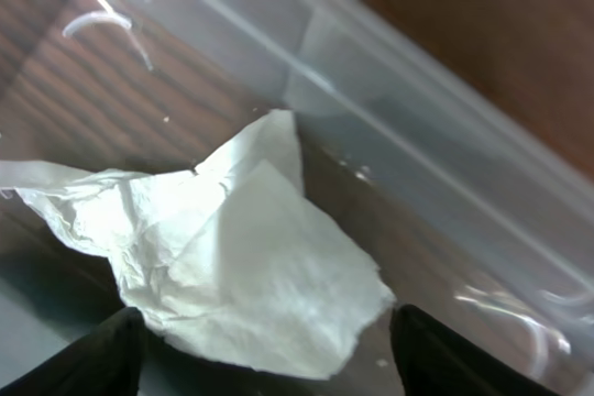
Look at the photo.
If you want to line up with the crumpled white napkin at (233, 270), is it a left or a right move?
left
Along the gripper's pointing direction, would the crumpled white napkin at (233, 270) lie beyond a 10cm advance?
Nope
